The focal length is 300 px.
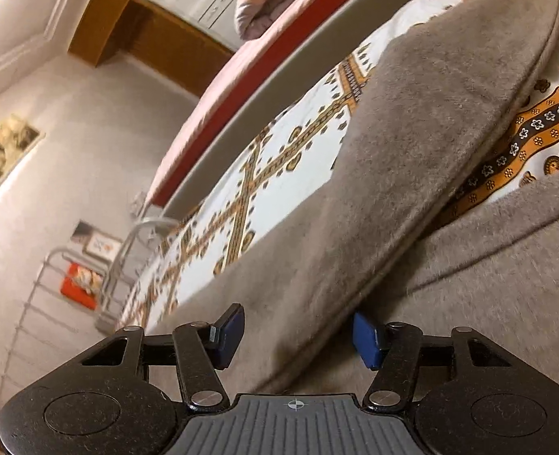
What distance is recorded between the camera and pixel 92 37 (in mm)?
2888

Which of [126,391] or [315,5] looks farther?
[315,5]

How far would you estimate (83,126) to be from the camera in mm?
2740

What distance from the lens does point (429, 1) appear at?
0.265m

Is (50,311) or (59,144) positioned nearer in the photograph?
(50,311)

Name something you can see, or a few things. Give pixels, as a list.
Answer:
- wire rack [73,274]
- pant leg [437,131]
- pants [519,282]

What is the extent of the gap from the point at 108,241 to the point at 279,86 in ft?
6.914

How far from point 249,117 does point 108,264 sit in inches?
74.54

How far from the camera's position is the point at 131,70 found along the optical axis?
3.538 m

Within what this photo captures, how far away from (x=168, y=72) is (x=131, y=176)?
1.813m

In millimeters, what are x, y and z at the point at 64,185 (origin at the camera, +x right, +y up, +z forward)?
(-2076, 424, 2360)

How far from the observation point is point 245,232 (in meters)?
0.349

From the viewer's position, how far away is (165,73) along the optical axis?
3.678 metres

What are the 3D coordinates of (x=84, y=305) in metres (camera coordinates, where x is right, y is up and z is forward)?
(-1.554, -0.594, 1.970)

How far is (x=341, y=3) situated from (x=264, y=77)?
0.373m

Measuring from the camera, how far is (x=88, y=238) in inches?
88.60

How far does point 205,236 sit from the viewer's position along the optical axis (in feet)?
1.573

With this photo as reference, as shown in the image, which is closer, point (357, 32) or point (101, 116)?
point (357, 32)
